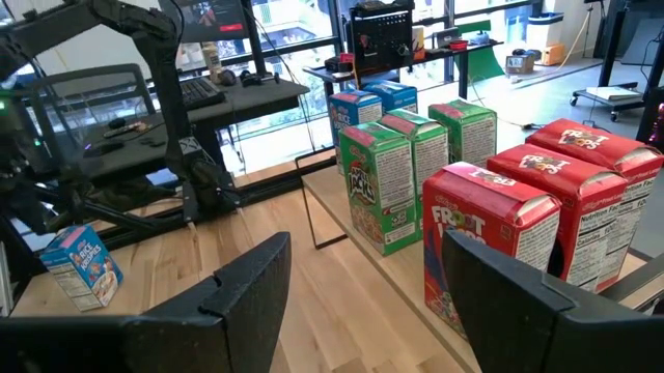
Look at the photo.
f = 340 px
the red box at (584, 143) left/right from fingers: 163 mm to the right
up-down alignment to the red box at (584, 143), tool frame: 2 mm up
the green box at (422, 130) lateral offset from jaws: 67 mm to the right
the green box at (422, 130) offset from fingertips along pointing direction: 216 mm
